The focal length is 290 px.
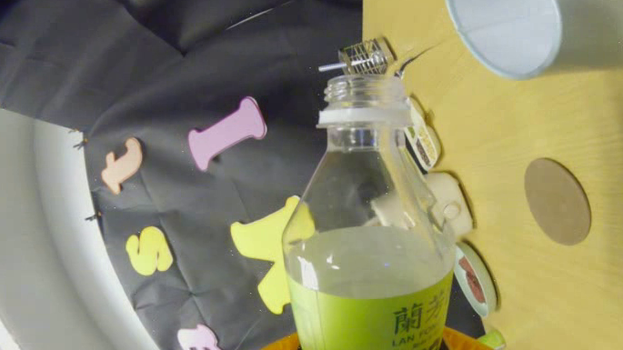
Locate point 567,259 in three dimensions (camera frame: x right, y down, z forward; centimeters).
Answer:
(30.5, 10.8, 23.8)

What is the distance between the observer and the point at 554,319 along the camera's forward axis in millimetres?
279

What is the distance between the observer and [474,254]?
0.540 meters

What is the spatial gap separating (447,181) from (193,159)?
2.512 ft

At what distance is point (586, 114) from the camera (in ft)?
0.508

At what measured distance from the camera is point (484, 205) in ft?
1.495

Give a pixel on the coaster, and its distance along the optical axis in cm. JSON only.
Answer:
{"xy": [557, 201], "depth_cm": 24.0}

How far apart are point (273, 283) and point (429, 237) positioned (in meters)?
0.886

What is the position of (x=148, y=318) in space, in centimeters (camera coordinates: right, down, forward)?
(-76.3, 67.1, 99.2)

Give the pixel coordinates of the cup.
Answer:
(551,14)

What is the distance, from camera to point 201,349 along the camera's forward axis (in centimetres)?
94.3

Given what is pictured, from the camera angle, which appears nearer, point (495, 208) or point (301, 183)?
point (495, 208)

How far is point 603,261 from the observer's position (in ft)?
0.543

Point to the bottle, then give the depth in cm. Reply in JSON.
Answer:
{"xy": [366, 267], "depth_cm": 7.9}

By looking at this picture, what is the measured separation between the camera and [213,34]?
0.878m

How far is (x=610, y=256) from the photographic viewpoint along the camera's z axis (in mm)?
154

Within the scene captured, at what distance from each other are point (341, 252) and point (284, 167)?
76.6cm

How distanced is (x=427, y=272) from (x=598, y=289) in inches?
11.82

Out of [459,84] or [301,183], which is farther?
[301,183]

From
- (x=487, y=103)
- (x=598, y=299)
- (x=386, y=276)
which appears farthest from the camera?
(x=487, y=103)
